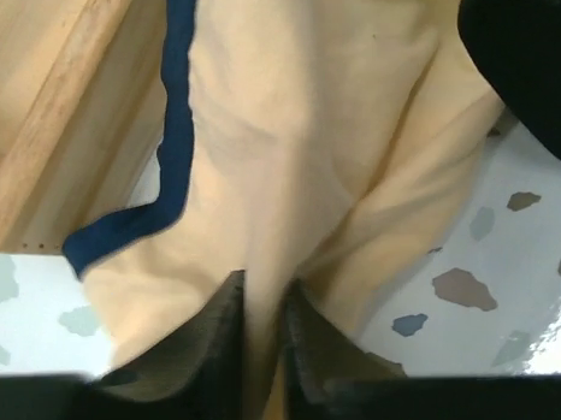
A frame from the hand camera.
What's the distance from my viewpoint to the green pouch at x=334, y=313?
I can't tell, because I don't see any green pouch.
Tell me the distance from the camera to the speckled table at x=525, y=256.
15.2 cm from the camera.
How far into the scene is the wooden tray at x=19, y=52, counting from the camera?
Its depth is about 22.5 cm.
Estimate the true distance between the spot at x=525, y=65 and the spot at x=66, y=52.
About 14.6 cm apart.
So how far away from us is the spot at x=480, y=46 in this picture?
Roughly 13.2 cm.
